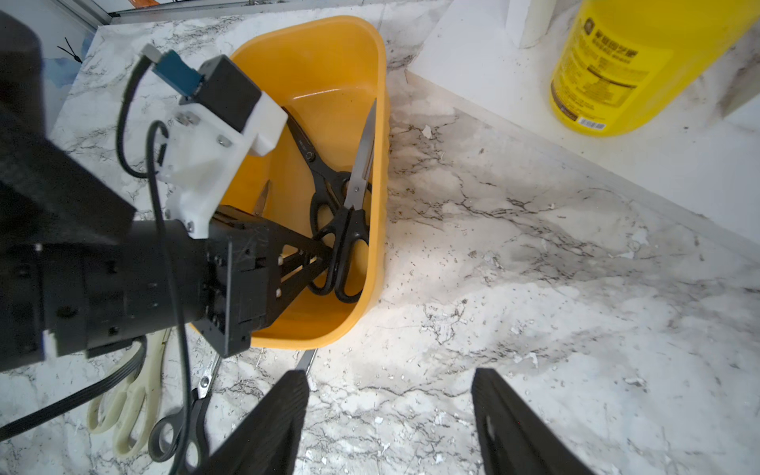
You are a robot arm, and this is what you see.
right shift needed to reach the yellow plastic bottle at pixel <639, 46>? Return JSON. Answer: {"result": true}
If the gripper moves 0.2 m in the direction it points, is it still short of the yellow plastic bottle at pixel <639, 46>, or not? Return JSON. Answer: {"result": false}
